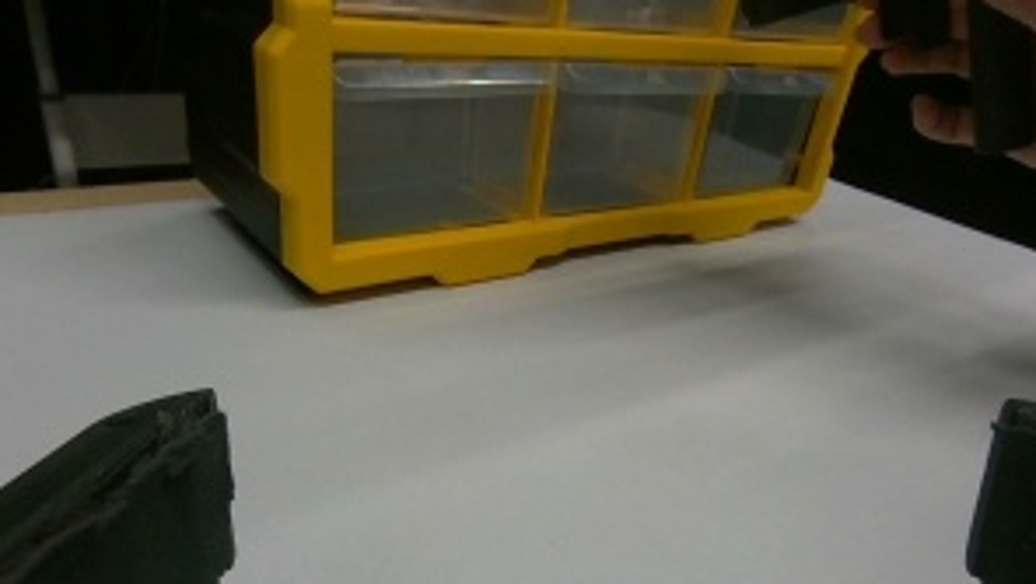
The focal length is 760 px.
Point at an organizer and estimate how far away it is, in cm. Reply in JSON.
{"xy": [460, 124], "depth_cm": 35.8}
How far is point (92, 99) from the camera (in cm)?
150.6
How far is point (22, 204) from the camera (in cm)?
42.6
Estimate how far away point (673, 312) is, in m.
0.396
